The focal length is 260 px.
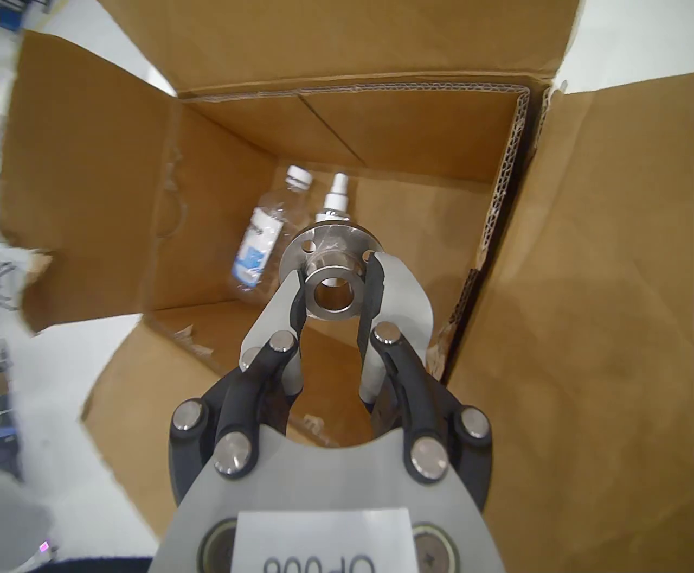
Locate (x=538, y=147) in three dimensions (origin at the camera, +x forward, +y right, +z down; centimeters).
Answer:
(11.1, 9.1, -5.9)

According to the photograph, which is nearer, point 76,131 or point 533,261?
point 533,261

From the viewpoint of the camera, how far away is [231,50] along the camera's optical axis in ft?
0.56

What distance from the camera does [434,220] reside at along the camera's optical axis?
11.04 inches

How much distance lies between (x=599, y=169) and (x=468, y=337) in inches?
3.53

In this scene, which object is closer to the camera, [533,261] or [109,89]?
[533,261]

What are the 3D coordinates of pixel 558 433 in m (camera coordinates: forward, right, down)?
(0.094, 0.086, 0.061)

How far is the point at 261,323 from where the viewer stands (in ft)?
0.32

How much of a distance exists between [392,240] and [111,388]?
322 mm

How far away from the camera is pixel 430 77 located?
13.5 cm

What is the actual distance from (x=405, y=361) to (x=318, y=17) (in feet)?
0.57

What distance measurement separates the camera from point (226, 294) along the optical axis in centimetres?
36.6

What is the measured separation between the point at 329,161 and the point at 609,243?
0.996ft

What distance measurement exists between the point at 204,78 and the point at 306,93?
10.4 cm

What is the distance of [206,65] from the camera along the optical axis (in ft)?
0.64

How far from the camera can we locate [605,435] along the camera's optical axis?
0.08m

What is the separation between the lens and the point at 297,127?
247 mm

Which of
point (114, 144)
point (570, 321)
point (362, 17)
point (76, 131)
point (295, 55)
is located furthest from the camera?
point (114, 144)

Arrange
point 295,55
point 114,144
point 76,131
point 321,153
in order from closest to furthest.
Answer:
point 295,55, point 76,131, point 114,144, point 321,153

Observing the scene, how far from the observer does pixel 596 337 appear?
0.09 meters

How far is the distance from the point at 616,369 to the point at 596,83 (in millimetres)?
285

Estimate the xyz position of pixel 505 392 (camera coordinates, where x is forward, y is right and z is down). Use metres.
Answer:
(0.112, 0.075, 0.052)
